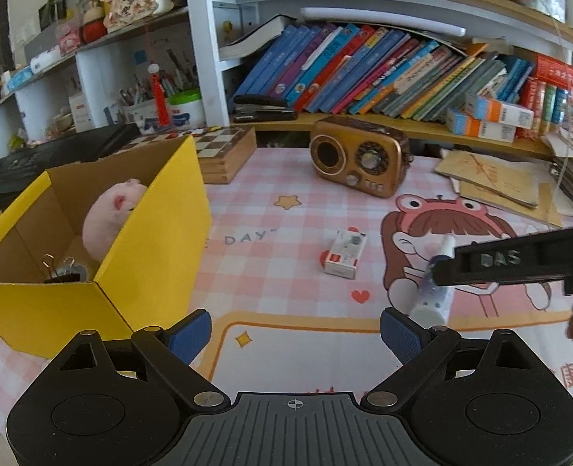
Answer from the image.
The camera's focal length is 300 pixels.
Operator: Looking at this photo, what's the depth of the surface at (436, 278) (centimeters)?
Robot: 19 cm, roughly.
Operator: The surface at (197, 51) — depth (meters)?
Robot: It's 0.45 m away.
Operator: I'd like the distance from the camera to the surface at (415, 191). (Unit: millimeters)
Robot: It's 396 mm away.
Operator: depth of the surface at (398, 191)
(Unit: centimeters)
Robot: It's 40 cm away.
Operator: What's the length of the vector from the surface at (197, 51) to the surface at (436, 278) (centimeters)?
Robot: Around 52 cm, point to point.
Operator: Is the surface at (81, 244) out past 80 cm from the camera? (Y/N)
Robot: N
